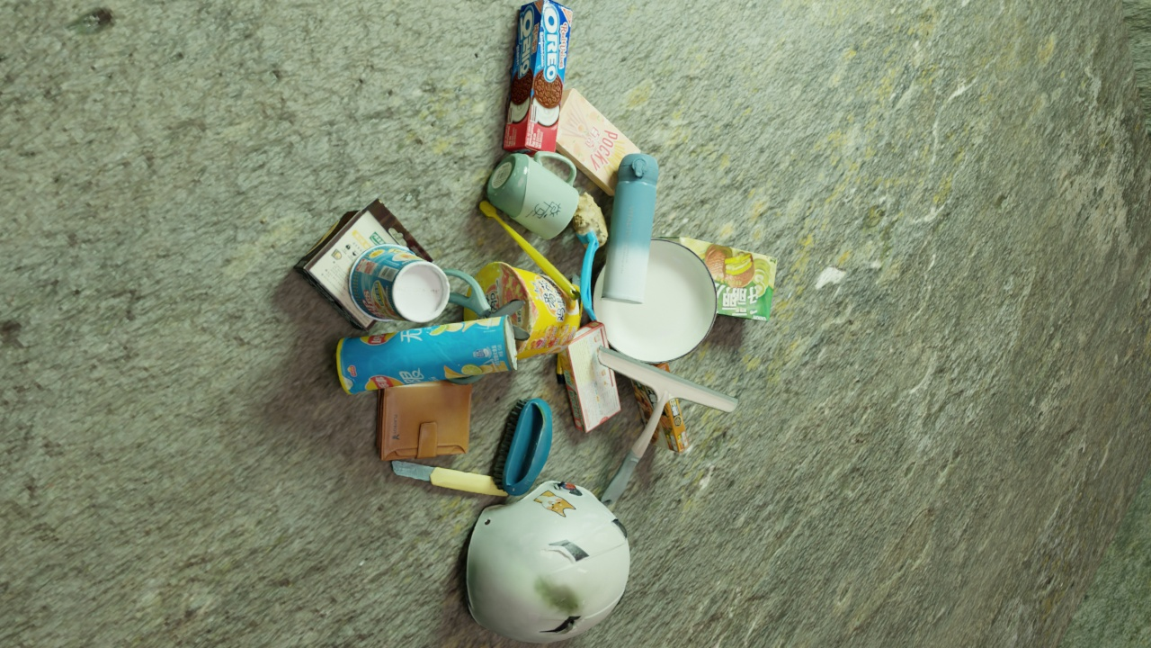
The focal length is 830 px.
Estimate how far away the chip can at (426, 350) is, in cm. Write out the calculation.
Edges: (336, 368), (515, 343)
Real size across the view ≈ 22.3 cm
Apparent size = √((515 - 336)² + (368 - 343)²) = 181 px
Depth = focal length · real size / apparent size = 830 · 22.3 / 181 = 102.3 cm
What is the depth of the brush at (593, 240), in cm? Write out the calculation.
Edges: (586, 192), (595, 321)
Real size across the view ≈ 18.0 cm
Apparent size = √((595 - 586)² + (321 - 192)²) = 129 px
Depth = focal length · real size / apparent size = 830 · 18.0 / 129 = 115.8 cm
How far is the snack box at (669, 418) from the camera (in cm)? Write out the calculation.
Edges: (654, 365), (678, 453)
Real size across the view ≈ 14.7 cm
Apparent size = √((678 - 654)² + (453 - 365)²) = 91 px
Depth = focal length · real size / apparent size = 830 · 14.7 / 91 = 134.1 cm
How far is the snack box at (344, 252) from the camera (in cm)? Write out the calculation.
Edges: (402, 224), (327, 300)
Real size across the view ≈ 13.3 cm
Apparent size = √((402 - 327)² + (300 - 224)²) = 107 px
Depth = focal length · real size / apparent size = 830 · 13.3 / 107 = 103.2 cm
